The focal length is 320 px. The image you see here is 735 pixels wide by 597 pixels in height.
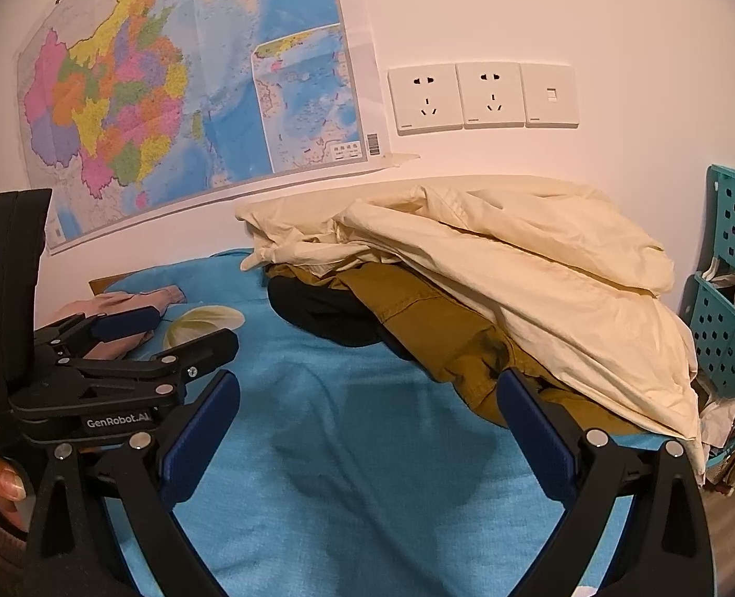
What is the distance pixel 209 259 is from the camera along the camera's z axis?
0.440m

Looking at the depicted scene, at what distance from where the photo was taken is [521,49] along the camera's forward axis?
0.236 metres

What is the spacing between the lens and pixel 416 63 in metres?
0.266

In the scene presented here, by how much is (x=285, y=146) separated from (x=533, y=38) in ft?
1.019

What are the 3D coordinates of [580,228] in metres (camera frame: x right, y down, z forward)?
(0.152, -0.048, 0.191)

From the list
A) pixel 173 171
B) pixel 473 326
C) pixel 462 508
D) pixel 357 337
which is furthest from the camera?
pixel 173 171

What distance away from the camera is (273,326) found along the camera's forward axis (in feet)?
1.065

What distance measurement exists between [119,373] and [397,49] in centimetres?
35.4

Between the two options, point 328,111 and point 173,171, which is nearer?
point 328,111

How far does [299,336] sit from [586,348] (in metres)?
0.241

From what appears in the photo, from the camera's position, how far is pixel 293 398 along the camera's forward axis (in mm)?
238

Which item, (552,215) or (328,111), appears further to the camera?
(328,111)

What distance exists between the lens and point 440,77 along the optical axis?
26.9 centimetres

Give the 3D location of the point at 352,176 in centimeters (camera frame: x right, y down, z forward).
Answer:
(-1.7, -13.6, 34.5)

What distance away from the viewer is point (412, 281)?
0.228m

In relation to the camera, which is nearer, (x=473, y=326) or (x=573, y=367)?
(x=573, y=367)

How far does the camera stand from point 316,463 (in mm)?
187

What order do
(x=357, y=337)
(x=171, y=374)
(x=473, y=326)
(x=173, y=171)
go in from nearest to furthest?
1. (x=171, y=374)
2. (x=473, y=326)
3. (x=357, y=337)
4. (x=173, y=171)

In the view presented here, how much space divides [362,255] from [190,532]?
0.813 ft

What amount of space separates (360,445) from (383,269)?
132 millimetres

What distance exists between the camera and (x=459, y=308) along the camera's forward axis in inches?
7.81

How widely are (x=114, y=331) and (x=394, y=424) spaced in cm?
19.5

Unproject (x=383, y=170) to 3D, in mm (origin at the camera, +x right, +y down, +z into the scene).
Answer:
(17, -141, 337)
